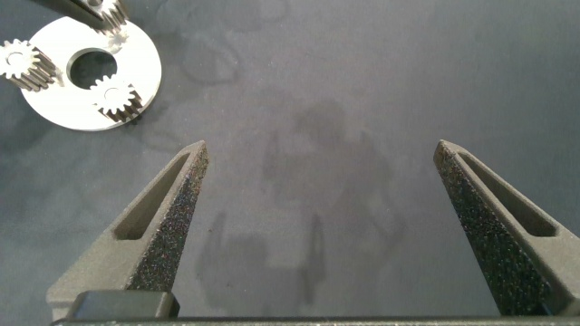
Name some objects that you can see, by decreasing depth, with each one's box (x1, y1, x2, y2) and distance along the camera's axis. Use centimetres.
silver metal gear: [91, 75, 143, 122]; 30.6 cm
round metal plate: [23, 17, 161, 131]; 30.3 cm
silver metal gear: [0, 39, 56, 91]; 28.2 cm

